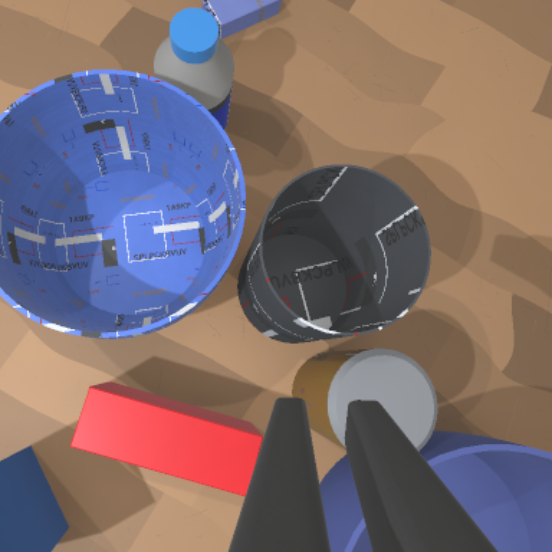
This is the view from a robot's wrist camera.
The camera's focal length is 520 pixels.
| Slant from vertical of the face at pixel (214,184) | 11 deg |
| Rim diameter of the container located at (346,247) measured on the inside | 0.091 m |
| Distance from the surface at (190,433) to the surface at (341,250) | 0.186 m |
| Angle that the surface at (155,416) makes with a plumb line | 89 deg |
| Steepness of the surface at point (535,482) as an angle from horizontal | 85 deg |
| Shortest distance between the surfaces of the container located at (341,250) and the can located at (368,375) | 0.011 m |
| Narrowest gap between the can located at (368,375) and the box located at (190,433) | 0.036 m |
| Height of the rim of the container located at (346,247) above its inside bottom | 0.154 m |
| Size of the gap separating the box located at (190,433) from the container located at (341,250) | 0.067 m |
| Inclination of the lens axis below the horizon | 77 deg |
